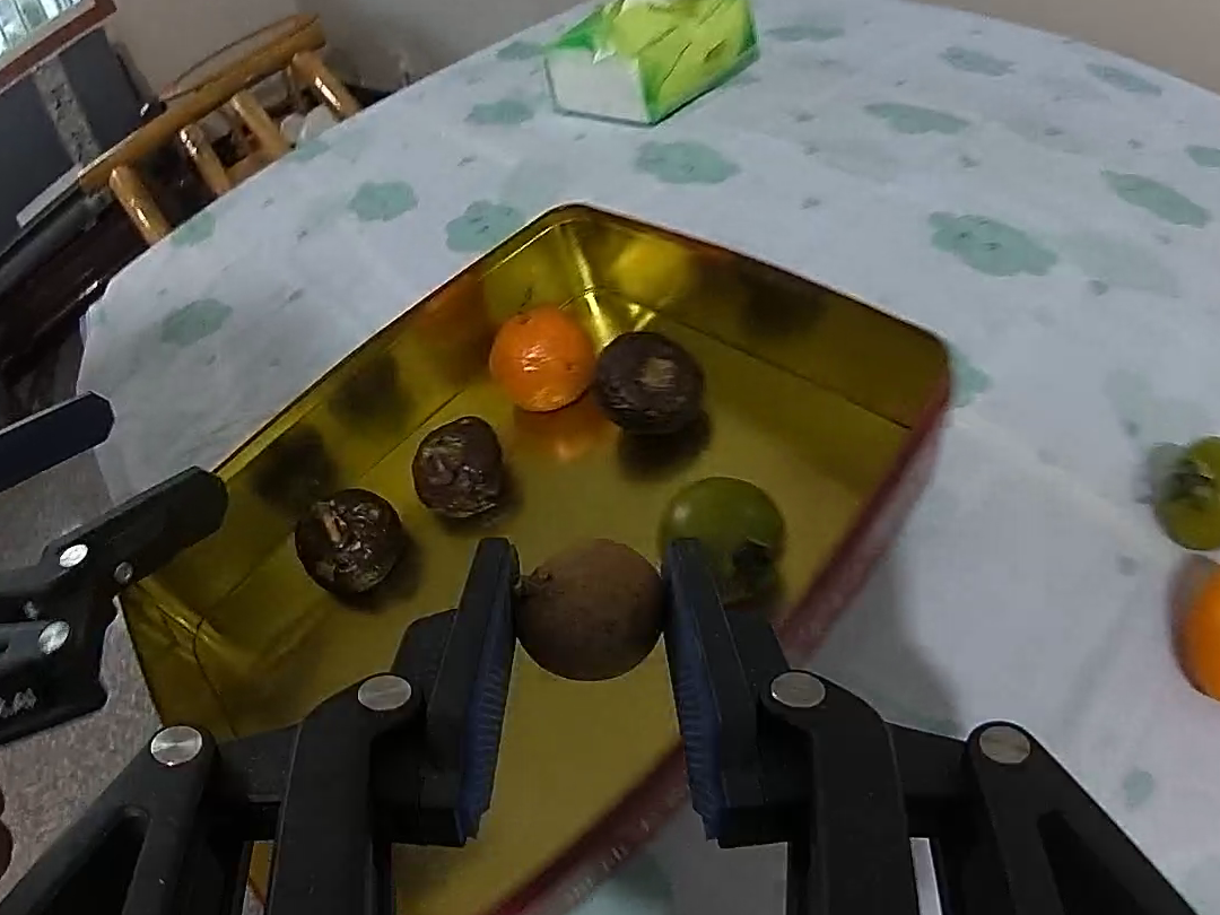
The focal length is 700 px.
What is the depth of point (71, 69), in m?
1.73
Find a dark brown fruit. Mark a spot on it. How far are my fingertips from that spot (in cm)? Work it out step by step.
Where the fingertips would meet: pixel (595, 574), depth ≈ 12.9 cm
Dark brown fruit: pixel (458, 469), depth ≈ 23.4 cm
Ahead = object depth − fingertip depth = 23.4 − 12.9 = 10.5 cm
Right of the fingertips ≈ -4.6 cm
Down from the fingertips ≈ -0.7 cm
Distance = √(ahead² + right² + down²) = √(10.5² + (-4.6)² + (-0.7)²) = 11.5 cm
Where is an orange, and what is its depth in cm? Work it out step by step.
Location: (539, 362)
Edges: (508, 320), (577, 398)
Apparent size = √((577 − 508)² + (398 − 320)²) = 104 px
Physical size ≈ 3.9 cm
Depth = focal length × physical size ÷ apparent size = 700 × 3.9 ÷ 104 = 26.2 cm
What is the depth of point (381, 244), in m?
0.40
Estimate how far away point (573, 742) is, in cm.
17.9
